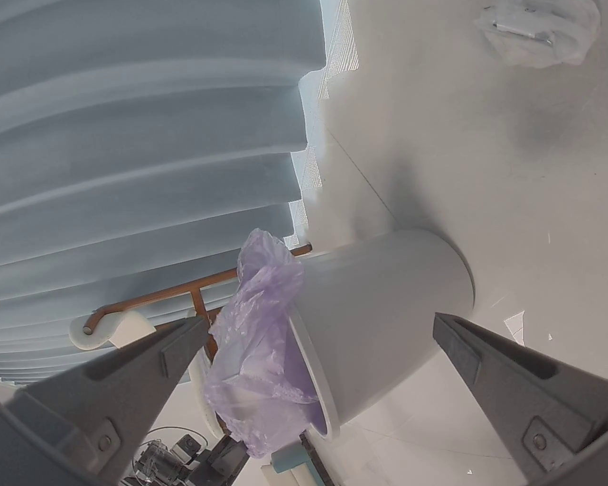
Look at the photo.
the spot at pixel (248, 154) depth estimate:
51.1 centimeters.
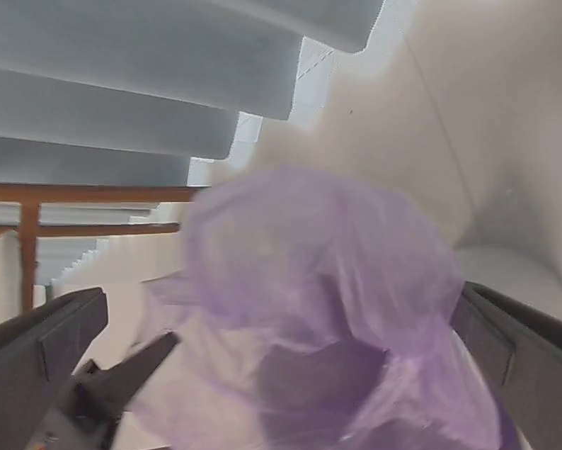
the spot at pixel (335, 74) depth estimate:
52.4 centimeters.
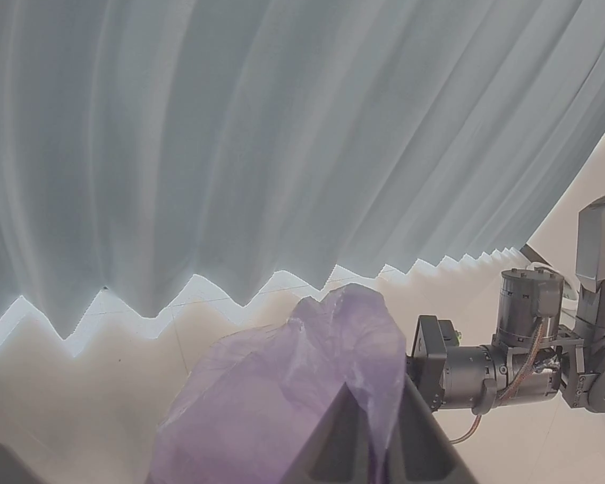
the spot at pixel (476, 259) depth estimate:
130.5 centimeters.
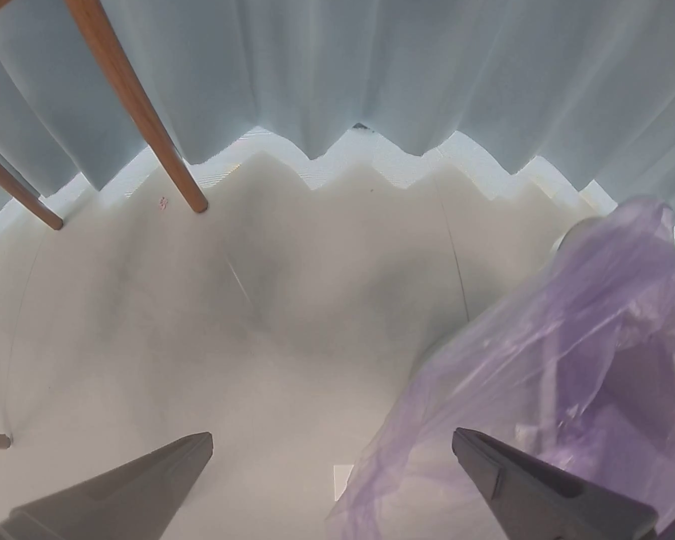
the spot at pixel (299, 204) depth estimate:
41.3 centimeters.
